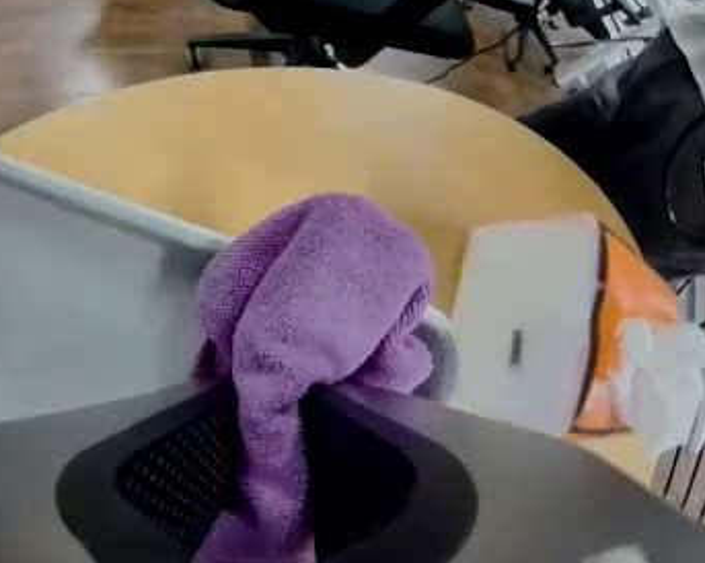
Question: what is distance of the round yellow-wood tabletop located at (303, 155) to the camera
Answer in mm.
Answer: The camera is 142 millimetres from the round yellow-wood tabletop located at (303, 155).

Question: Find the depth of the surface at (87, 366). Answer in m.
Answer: Roughly 0.093 metres from the viewpoint.

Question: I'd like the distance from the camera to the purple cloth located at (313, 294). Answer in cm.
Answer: 9.7 centimetres.

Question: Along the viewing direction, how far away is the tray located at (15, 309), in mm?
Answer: It's 78 millimetres away.

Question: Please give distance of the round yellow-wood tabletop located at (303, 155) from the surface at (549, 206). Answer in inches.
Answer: Close to 7.3 inches.

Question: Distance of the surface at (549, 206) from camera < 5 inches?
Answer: no

